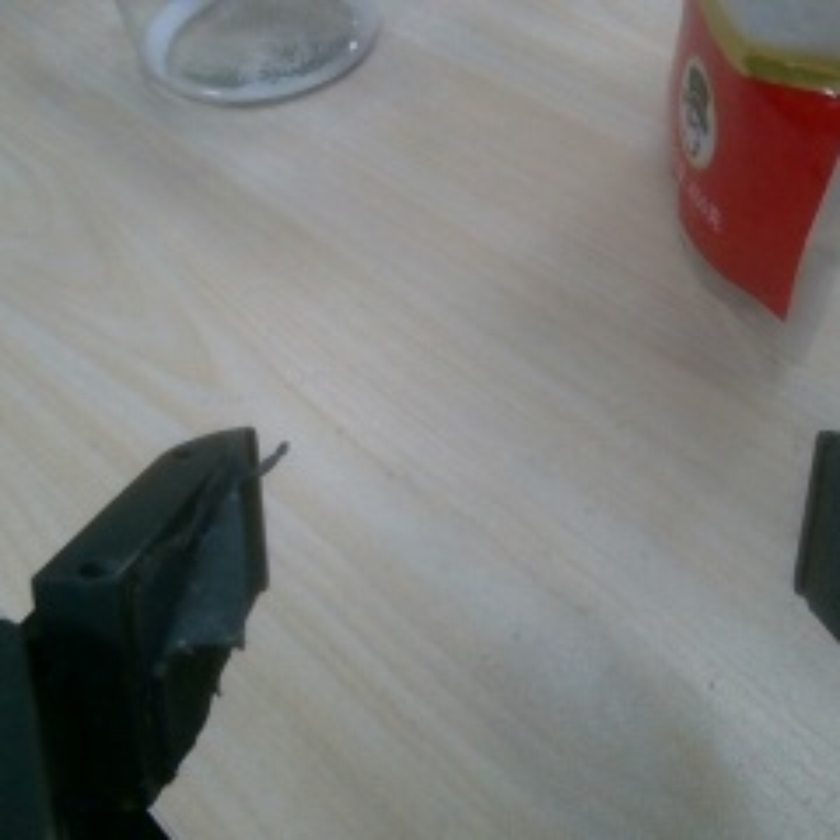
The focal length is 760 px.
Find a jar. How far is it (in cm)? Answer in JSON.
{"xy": [246, 36], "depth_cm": 25.6}
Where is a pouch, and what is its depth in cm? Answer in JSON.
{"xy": [771, 159], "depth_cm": 13.9}
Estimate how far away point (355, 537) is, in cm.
14.8
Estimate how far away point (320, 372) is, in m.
0.172
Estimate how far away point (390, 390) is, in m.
0.168
